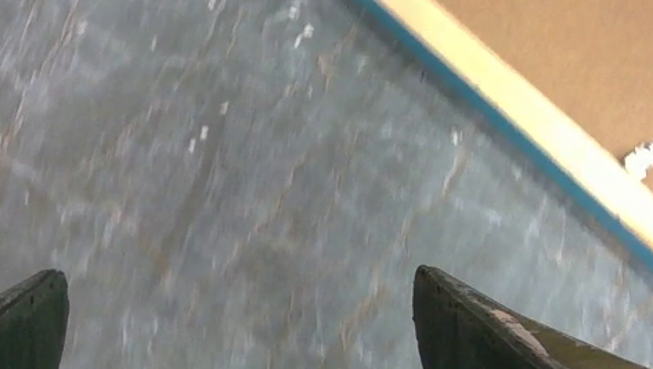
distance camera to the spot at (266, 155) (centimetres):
25
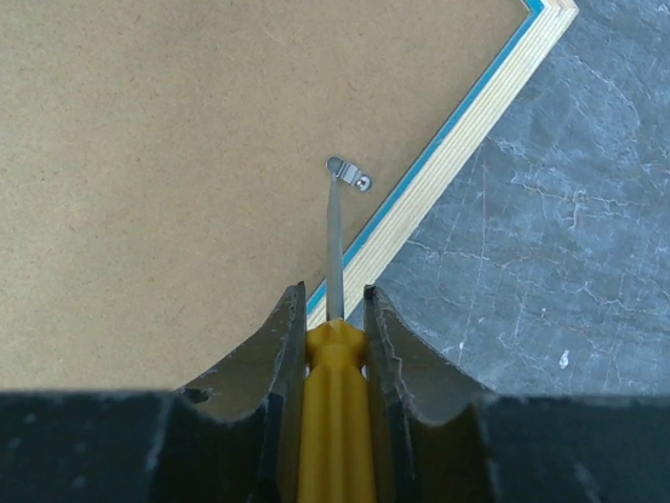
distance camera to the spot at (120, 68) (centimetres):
18
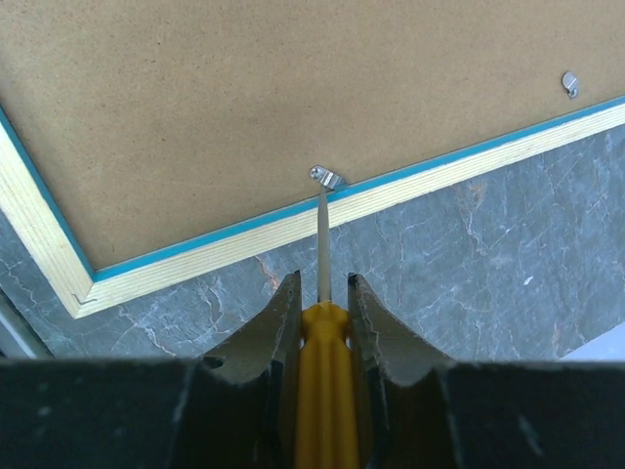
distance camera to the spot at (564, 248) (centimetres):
35
